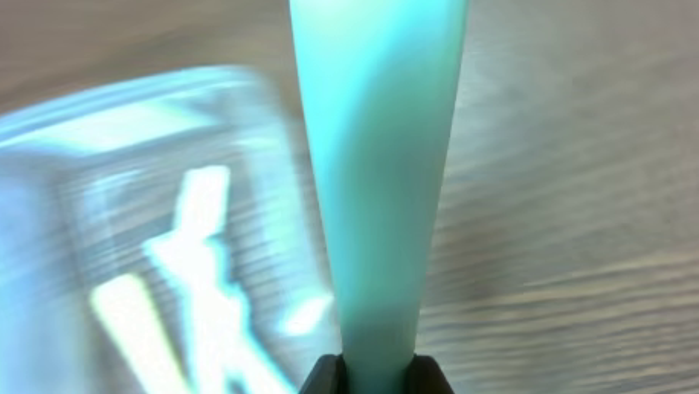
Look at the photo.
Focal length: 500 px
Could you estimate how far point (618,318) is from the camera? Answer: 29.0 centimetres or so.
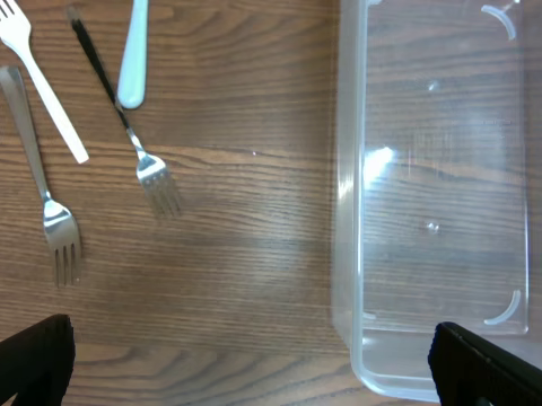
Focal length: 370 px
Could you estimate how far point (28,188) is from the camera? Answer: 28.4 centimetres or so.
